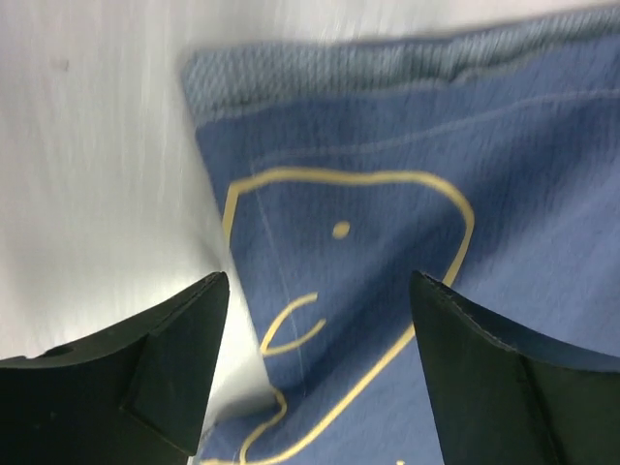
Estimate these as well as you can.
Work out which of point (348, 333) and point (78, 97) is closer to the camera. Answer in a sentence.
Between point (348, 333) and point (78, 97), the one that comes first in depth is point (78, 97).
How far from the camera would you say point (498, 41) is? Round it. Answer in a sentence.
In camera coordinates, point (498, 41) has a depth of 13 cm.
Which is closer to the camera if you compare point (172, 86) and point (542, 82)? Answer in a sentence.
Point (172, 86) and point (542, 82) differ in depth, and the closer of them is point (172, 86).
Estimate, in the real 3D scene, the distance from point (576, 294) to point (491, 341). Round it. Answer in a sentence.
distance from point (576, 294) to point (491, 341) is roughly 18 cm
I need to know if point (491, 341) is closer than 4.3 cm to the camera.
no
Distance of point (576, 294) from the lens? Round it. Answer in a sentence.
Point (576, 294) has a depth from the camera of 22 cm.
